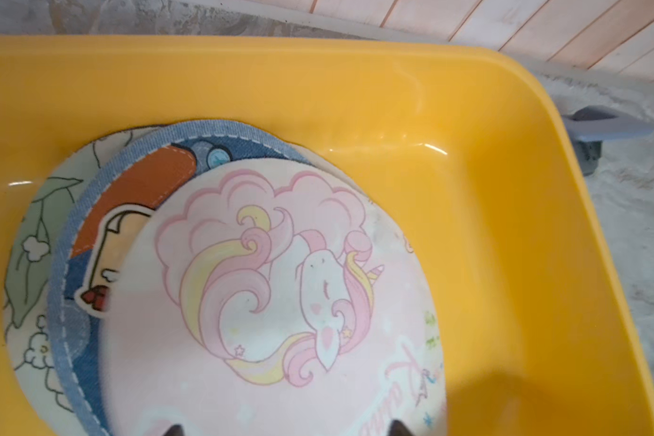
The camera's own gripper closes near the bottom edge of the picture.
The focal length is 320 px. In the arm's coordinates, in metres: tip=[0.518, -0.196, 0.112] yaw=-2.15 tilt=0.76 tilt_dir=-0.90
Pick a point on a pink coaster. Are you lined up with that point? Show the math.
Pink coaster: at (272, 309)
Spot straight below the gripper: (257, 403)
Gap right in the image ≈ 0.009 m
Gap up in the image ≈ 0.038 m
Image right, in the arm's axes = (cos(yaw), sin(yaw)) = (cos(-2.15), sin(-2.15)) = (-0.547, -0.837)
Image up, in the arm's axes = (-sin(yaw), cos(yaw)) = (0.837, -0.547)
Move = gap right * image right + gap up * image up = 0.009 * (-0.547, -0.837) + 0.038 * (0.837, -0.547) = (0.027, -0.028) m
Target = tip + move = (0.518, -0.196) + (0.027, -0.028) = (0.545, -0.224) m
Distance to move = sqrt(0.027^2 + (-0.028)^2) = 0.039 m
Lined up (within 0.02 m)? 0.039 >= 0.02, so no
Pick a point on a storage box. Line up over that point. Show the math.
Storage box: at (529, 161)
Spot straight below the gripper: (257, 403)
Gap right in the image ≈ 0.169 m
Gap up in the image ≈ 0.126 m
Image right, in the arm's axes = (cos(yaw), sin(yaw)) = (cos(-2.15), sin(-2.15)) = (-0.547, -0.837)
Image up, in the arm's axes = (-sin(yaw), cos(yaw)) = (0.837, -0.547)
Move = gap right * image right + gap up * image up = 0.169 * (-0.547, -0.837) + 0.126 * (0.837, -0.547) = (0.013, -0.210) m
Target = tip + move = (0.518, -0.196) + (0.013, -0.210) = (0.531, -0.406) m
Distance to move = sqrt(0.013^2 + (-0.210)^2) = 0.210 m
Lined up already (within 0.02 m)? 0.210 >= 0.02, so no
